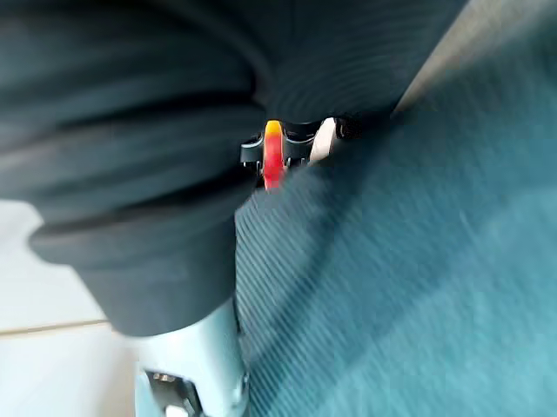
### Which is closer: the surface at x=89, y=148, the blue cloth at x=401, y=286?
Should be the surface at x=89, y=148.

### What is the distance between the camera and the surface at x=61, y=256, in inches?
Around 2.3in.

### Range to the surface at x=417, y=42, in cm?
Looks like 7.3cm.

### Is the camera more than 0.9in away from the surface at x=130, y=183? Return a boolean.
True

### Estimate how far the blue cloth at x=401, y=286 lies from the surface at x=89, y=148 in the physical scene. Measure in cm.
My estimate is 13.6cm.

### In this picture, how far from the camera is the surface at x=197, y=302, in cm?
The depth is 7.4cm.

